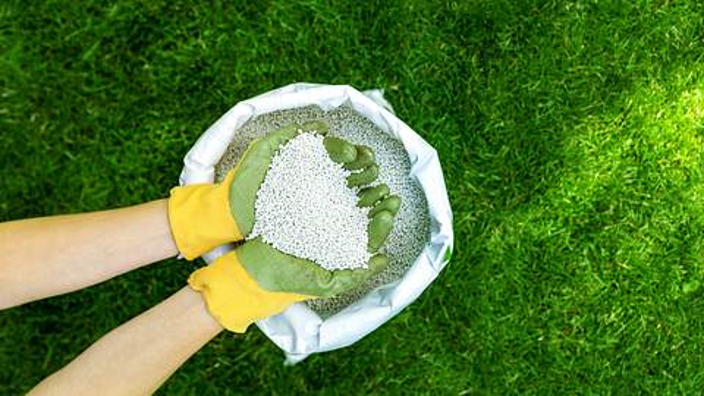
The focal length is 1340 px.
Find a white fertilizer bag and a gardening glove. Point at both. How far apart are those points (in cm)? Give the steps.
White fertilizer bag: pixel (380, 298), depth ≈ 147.9 cm
Gardening glove: pixel (241, 188), depth ≈ 140.7 cm
Offset across the image ≈ 19.0 cm
Depth offset = 147.9 − 140.7 = 7.2 cm
Total distance = √(offset across the image² + depth offset²) = √(19.0² + 7.2²) = 20.3 cm
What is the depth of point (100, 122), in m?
1.649
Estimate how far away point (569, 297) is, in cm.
164.9
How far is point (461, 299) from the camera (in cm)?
164.4
